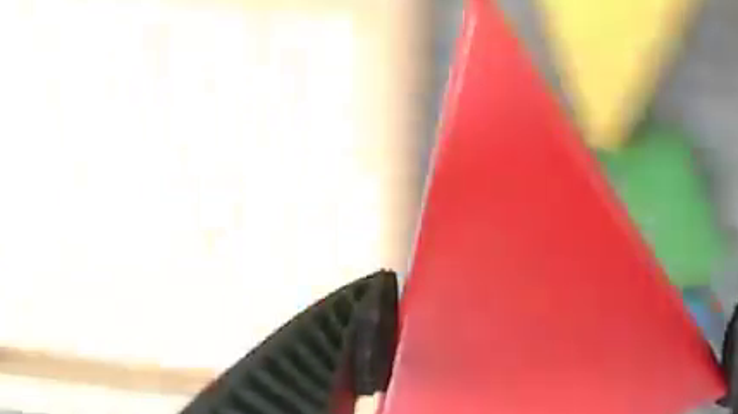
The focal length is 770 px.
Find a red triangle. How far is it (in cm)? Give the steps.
Pixel: (553, 342)
Edge pixels: (412, 265), (694, 326)
Span in the image = √((694 - 412)² + (326 - 265)²) = 289 px
True span ≈ 4.1 cm
Depth = focal length · true span / span in the image = 770 · 4.1 / 289 = 10.9 cm
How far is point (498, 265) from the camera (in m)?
0.11
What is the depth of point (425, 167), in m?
0.20
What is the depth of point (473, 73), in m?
0.10
